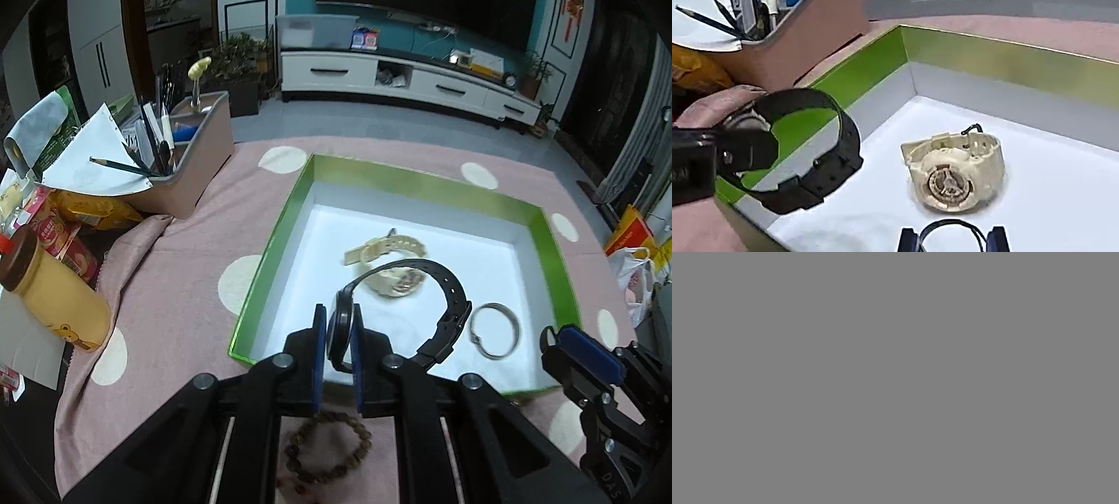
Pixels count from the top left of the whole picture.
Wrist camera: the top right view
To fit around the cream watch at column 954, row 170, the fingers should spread 6.1 cm.
